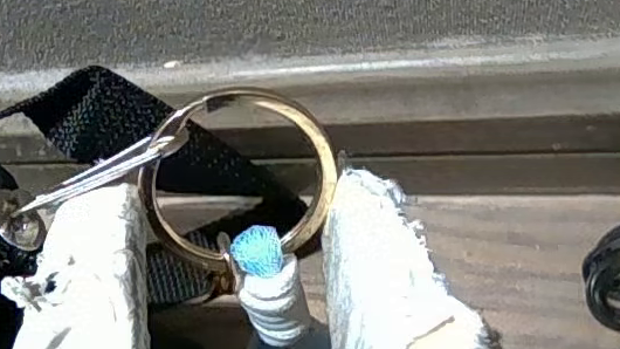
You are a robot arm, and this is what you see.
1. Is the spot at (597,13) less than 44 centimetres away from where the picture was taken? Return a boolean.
true
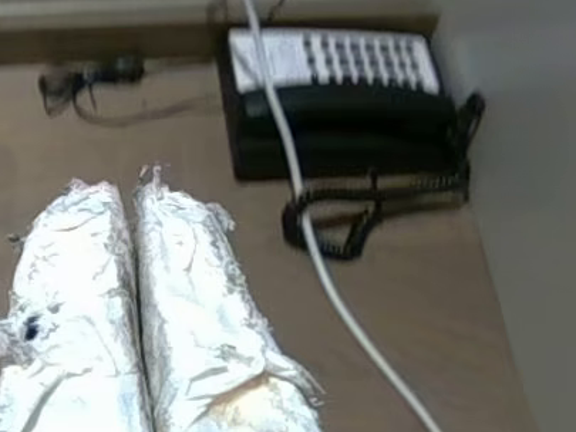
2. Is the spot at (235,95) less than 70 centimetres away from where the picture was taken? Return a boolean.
false
